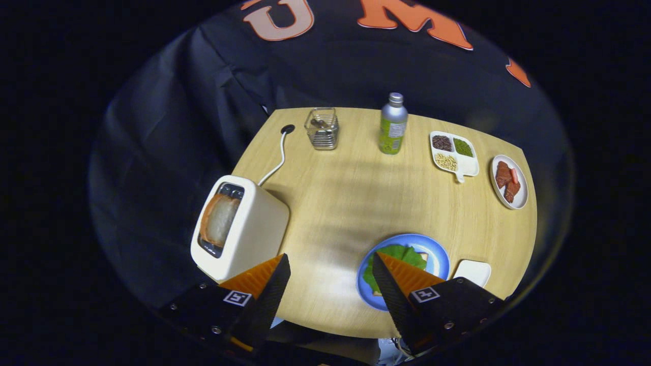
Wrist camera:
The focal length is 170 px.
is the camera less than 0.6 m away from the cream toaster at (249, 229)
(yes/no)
Yes.
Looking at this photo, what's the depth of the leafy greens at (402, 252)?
Somewhere near 29.2 cm.
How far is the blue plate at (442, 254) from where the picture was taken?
Close to 26.7 cm.
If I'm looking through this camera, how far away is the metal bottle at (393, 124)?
About 32.3 cm from the camera.
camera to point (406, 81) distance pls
About 39.8 cm.
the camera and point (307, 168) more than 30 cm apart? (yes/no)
Yes.
